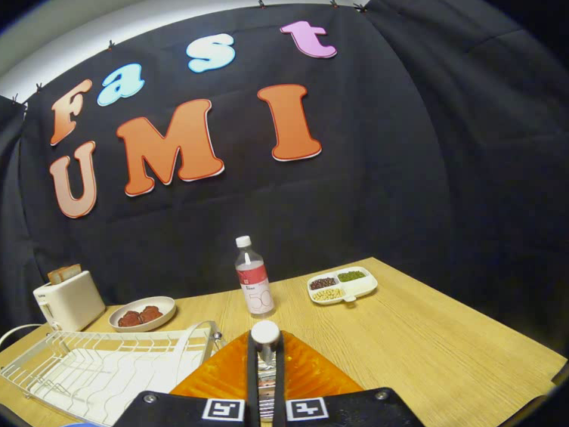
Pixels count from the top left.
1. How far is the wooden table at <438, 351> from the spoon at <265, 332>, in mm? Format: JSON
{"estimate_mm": 282}
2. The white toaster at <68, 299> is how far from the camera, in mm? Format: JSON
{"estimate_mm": 395}
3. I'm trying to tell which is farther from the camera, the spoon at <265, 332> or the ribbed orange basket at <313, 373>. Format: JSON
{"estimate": "spoon"}
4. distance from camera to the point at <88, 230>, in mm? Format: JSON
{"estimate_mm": 668}
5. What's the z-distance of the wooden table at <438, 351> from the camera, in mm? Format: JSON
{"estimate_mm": 230}
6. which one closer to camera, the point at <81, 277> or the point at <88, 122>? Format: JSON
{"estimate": "point at <81, 277>"}
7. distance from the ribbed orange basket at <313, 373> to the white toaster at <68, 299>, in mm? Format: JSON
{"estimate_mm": 643}
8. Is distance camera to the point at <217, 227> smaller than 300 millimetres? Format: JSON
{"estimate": false}
